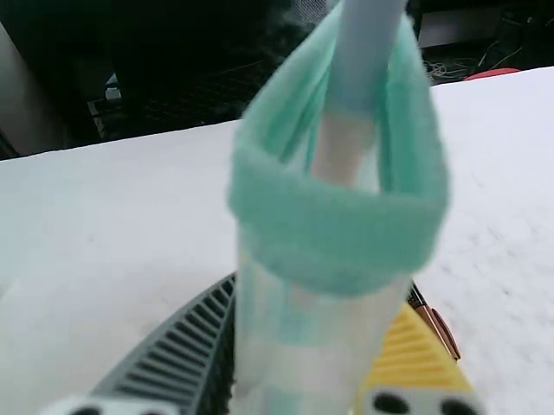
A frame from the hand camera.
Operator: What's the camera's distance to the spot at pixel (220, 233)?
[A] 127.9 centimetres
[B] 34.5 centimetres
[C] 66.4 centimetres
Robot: [B] 34.5 centimetres
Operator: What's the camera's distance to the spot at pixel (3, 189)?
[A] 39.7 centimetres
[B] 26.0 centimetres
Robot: [A] 39.7 centimetres
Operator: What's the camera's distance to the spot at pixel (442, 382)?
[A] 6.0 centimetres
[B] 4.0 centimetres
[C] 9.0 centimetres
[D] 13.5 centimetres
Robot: [C] 9.0 centimetres
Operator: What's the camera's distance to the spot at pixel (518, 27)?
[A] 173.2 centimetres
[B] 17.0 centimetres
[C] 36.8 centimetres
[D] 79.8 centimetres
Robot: [A] 173.2 centimetres
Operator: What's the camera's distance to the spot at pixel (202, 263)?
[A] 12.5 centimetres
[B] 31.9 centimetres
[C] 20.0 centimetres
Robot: [B] 31.9 centimetres
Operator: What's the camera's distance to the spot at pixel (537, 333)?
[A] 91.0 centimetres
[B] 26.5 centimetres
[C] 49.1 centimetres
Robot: [B] 26.5 centimetres
